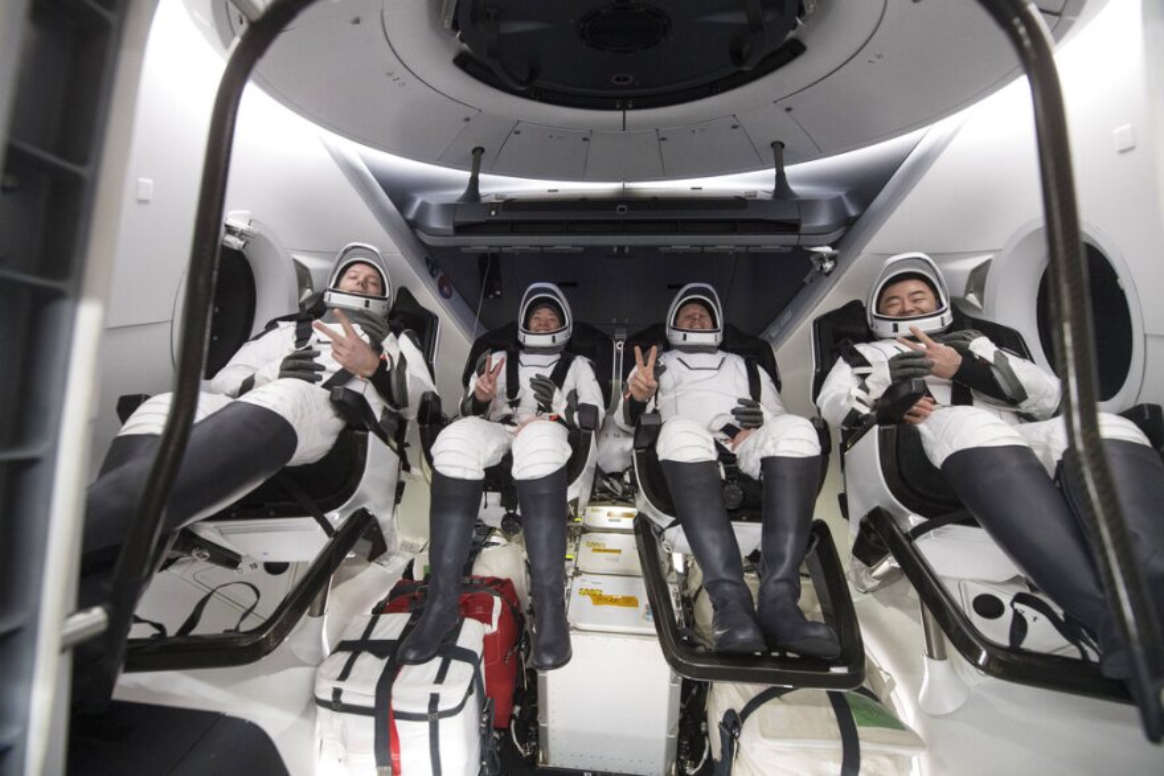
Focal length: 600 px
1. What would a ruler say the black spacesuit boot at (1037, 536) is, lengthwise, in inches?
I make the black spacesuit boot at (1037, 536) about 23.5 in.
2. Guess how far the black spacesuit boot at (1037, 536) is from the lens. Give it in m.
It's about 1.284 m away.
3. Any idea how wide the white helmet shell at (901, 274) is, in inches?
I'd put it at 11.7 in.
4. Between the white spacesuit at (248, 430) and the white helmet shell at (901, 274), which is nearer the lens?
The closer one is the white spacesuit.
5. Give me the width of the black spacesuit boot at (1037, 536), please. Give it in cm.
Something like 16.2 cm.
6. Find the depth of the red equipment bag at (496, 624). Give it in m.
1.810 m, roughly.
